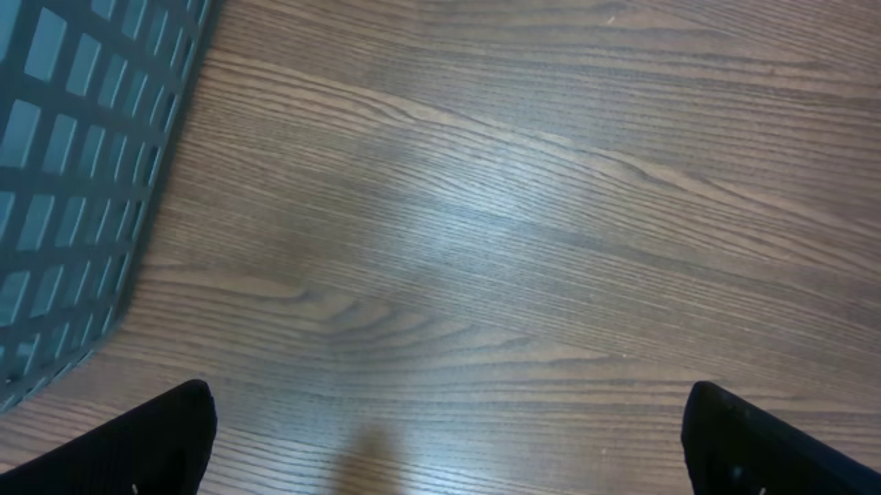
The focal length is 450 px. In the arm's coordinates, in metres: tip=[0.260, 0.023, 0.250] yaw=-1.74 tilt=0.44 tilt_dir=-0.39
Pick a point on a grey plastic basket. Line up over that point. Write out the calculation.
Grey plastic basket: at (102, 57)
Going straight down, the gripper lands at: (405, 283)
Error right in the picture ≈ -0.143 m
Error up in the picture ≈ 0.117 m
Picture right, in the arm's axes = (cos(yaw), sin(yaw)) = (cos(-1.74), sin(-1.74)) = (-0.168, -0.986)
Picture up, in the arm's axes = (-sin(yaw), cos(yaw)) = (0.986, -0.168)
Move = error right * picture right + error up * picture up = -0.143 * (-0.168, -0.986) + 0.117 * (0.986, -0.168) = (0.139, 0.121) m
New position = tip + move = (0.260, 0.023) + (0.139, 0.121) = (0.399, 0.144) m
Length of the move = sqrt(0.139^2 + 0.121^2) = 0.184 m
Lined up to begin with (within 0.02 m)? 0.184 >= 0.02, so no
